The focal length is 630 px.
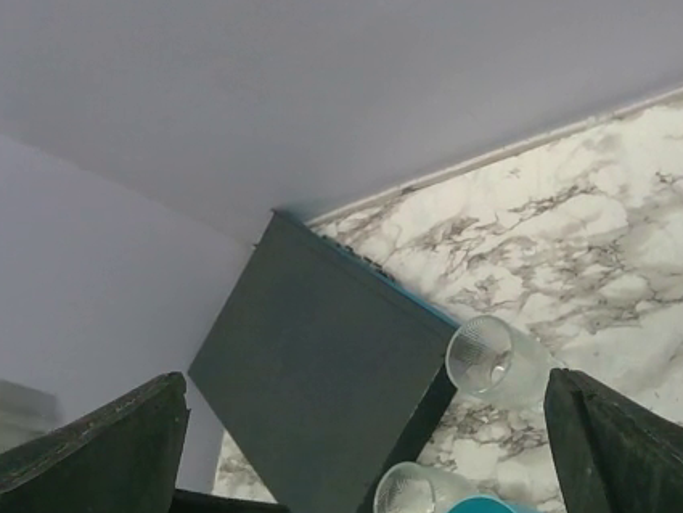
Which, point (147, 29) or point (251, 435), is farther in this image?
point (251, 435)

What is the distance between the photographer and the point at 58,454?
0.10 meters

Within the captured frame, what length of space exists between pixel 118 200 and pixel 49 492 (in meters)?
0.93

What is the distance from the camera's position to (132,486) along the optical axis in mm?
116

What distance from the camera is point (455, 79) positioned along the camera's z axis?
0.66 meters

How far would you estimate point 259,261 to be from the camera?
37.72 inches

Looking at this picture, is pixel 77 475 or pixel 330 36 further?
pixel 330 36

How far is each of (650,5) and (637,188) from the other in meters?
0.16

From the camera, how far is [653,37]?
56.6 cm

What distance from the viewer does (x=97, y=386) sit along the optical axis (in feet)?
2.90

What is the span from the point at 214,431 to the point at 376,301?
40.5cm

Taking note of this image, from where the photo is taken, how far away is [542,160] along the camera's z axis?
69.1cm

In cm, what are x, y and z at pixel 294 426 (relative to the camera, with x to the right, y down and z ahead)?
(-5.6, 20.6, 75.4)

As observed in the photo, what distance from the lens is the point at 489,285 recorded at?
0.68 m

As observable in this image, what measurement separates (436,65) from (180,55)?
272mm

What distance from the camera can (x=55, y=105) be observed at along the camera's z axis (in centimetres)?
82.2

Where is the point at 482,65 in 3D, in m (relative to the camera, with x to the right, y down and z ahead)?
(0.143, -0.191, 0.636)

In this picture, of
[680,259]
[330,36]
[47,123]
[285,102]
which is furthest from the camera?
[47,123]

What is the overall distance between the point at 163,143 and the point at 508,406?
566mm

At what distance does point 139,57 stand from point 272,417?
1.457 feet

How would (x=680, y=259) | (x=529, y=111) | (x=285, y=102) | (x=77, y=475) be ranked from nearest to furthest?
(x=77, y=475)
(x=680, y=259)
(x=529, y=111)
(x=285, y=102)

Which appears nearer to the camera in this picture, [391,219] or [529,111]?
[529,111]

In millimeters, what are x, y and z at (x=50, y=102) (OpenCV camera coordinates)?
(-355, -188, 816)
